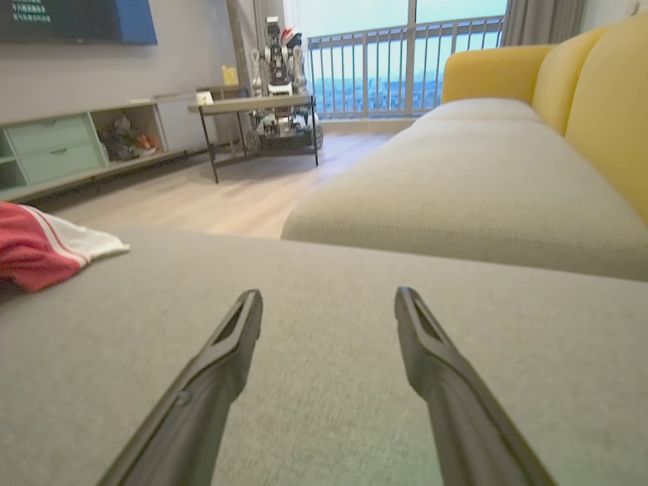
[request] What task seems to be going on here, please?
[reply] Possibly picking up cloth from a sofa.
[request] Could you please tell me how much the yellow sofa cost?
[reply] Sorry, the photo can't show that.
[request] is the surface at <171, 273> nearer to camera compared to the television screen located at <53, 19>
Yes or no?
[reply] Yes.
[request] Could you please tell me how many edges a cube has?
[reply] Twelve edges.
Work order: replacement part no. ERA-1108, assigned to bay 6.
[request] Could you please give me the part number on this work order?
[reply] The part number is ERA-1108.
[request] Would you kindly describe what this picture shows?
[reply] A gripper's two dark fingers reach over a grey cushioned surface with a red and white cloth on it, in a living room with a yellow-backed sofa, a low table, a wall-mounted screen and a large window with a railing.
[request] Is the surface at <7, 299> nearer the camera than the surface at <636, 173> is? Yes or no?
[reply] Yes.
